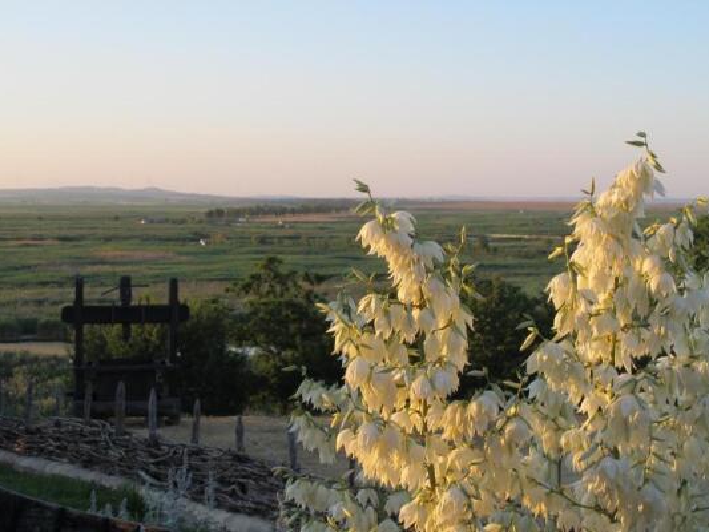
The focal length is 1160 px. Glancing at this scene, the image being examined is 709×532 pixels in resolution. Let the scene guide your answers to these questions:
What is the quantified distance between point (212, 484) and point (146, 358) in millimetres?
7455

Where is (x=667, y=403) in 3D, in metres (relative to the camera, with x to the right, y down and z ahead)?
(1.37, 0.60, 5.12)

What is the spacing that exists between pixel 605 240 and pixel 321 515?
2.21 metres

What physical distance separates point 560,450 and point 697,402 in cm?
66

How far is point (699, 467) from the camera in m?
4.73

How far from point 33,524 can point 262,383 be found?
48.3ft

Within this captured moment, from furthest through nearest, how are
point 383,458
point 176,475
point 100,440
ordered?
point 100,440 > point 176,475 > point 383,458

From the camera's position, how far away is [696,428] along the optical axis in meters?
4.65

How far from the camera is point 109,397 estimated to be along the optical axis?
54.9 feet

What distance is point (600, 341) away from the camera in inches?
189

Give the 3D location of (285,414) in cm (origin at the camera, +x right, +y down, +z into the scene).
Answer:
(-125, 268, 2094)

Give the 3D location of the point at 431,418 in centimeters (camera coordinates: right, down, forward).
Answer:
(30, 60, 458)

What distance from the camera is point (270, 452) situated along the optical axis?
15.0m

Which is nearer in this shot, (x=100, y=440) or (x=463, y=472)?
(x=463, y=472)

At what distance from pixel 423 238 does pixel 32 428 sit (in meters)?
10.4

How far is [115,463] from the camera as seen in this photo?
12.4 meters

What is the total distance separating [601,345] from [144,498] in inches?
247

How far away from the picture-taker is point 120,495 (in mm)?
10684

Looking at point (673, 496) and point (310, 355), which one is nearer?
point (673, 496)

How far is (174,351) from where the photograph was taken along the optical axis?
55.3ft

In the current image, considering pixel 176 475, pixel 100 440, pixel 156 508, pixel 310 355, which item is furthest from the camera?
pixel 310 355

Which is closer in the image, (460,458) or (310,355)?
(460,458)

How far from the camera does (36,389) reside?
23.3 metres
